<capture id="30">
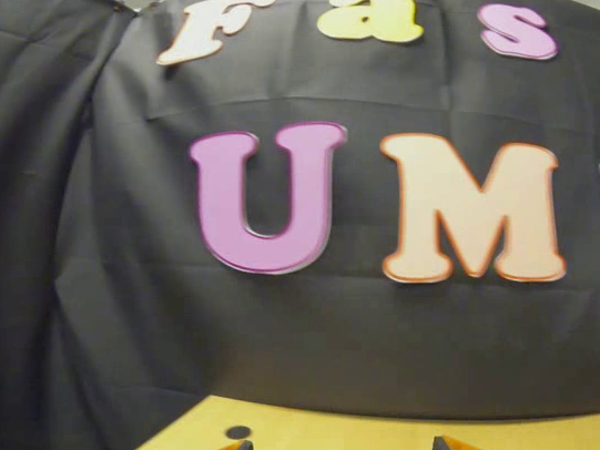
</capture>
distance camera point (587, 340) Around 50.4 cm.
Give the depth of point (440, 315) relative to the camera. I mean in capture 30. Around 58.7 cm.
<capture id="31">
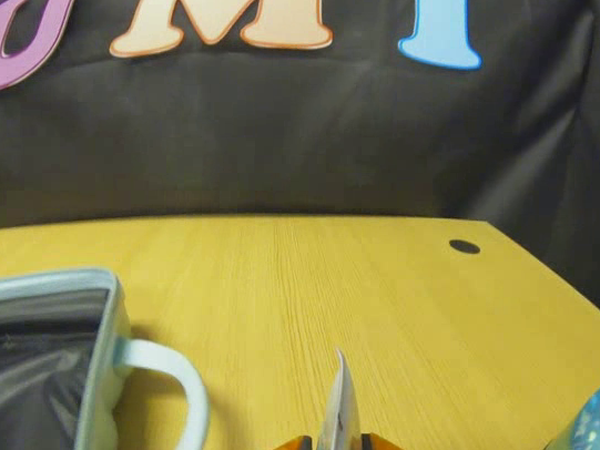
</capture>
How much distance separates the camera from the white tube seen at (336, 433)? Around 9.7 cm.
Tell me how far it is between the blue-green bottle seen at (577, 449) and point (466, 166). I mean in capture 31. Around 66.5 cm.
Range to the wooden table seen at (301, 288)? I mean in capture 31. Around 39.5 cm.
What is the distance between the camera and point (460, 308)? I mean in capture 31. Around 36.2 cm.
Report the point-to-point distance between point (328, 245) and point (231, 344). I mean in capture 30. Around 30.9 cm.
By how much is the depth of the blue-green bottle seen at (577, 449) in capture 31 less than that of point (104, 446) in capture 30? 62.9 cm.
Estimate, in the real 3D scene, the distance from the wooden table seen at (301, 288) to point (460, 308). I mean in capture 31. Around 18.6 cm.
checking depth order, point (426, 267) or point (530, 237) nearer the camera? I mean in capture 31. Point (426, 267).
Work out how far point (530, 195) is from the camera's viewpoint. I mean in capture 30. Around 56.3 cm.
